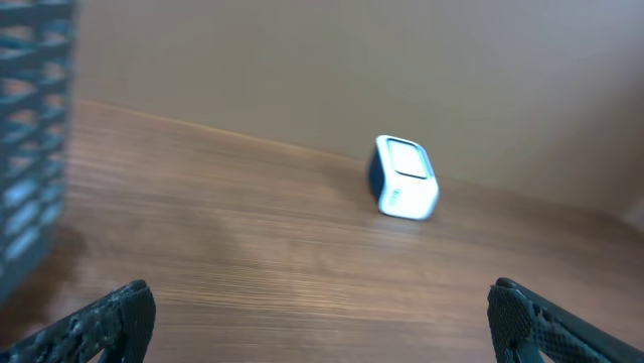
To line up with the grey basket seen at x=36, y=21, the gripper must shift left.
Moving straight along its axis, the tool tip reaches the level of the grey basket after 126 mm.
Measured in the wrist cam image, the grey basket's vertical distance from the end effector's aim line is 73 mm up.
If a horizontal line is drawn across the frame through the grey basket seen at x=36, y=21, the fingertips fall below it.
